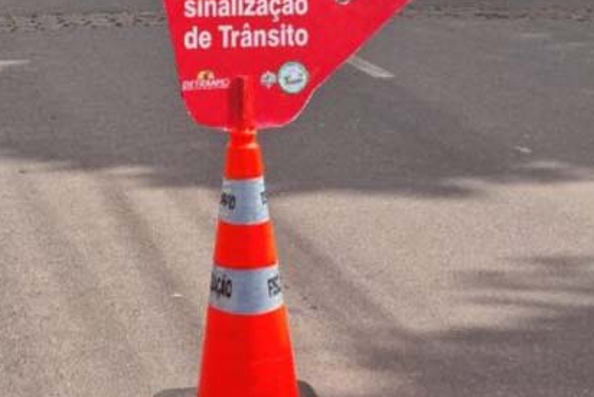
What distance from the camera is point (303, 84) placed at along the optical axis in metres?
4.22

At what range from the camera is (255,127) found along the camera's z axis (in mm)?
4143

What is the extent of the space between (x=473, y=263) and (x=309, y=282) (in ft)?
2.01

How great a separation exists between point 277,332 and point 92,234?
191 cm

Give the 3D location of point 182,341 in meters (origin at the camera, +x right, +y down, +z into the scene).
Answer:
(-0.35, 0.43, 4.69)

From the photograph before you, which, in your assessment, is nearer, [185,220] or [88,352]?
[88,352]

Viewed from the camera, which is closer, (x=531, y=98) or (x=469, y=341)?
(x=469, y=341)

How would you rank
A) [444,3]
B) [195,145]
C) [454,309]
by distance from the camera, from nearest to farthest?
[454,309] < [195,145] < [444,3]

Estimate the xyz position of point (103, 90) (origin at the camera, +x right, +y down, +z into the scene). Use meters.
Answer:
(-1.05, -0.58, 8.30)

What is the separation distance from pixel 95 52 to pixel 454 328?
5.12 meters

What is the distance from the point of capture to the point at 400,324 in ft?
15.9

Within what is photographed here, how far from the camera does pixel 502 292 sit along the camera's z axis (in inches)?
202

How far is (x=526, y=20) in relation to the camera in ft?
36.4

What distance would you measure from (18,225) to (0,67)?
10.8ft

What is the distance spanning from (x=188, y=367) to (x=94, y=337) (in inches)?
14.6

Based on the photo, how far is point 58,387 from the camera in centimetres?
431

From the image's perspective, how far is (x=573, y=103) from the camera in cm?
818

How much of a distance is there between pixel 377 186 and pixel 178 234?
1071mm

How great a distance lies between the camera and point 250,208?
391 centimetres

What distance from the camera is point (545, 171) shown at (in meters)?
6.74

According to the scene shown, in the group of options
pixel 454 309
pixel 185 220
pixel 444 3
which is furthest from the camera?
pixel 444 3

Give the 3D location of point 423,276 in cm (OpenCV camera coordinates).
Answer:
(43, 26, 530)

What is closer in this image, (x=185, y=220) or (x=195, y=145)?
(x=185, y=220)
